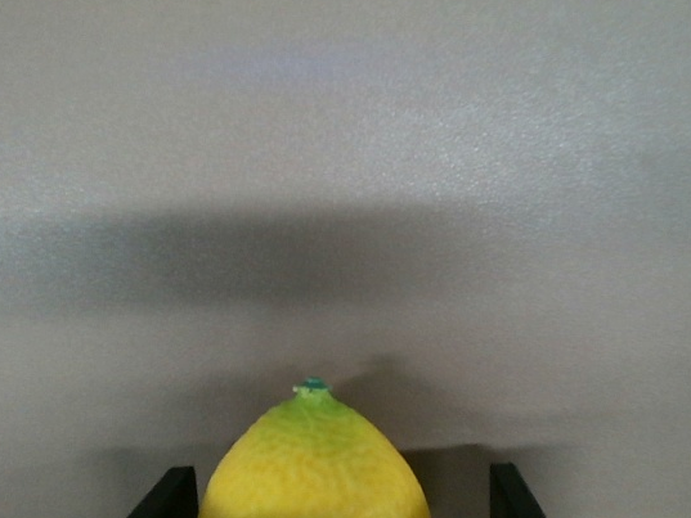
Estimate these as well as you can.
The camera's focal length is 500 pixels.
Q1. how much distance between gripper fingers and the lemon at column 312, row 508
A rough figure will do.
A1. 6 cm

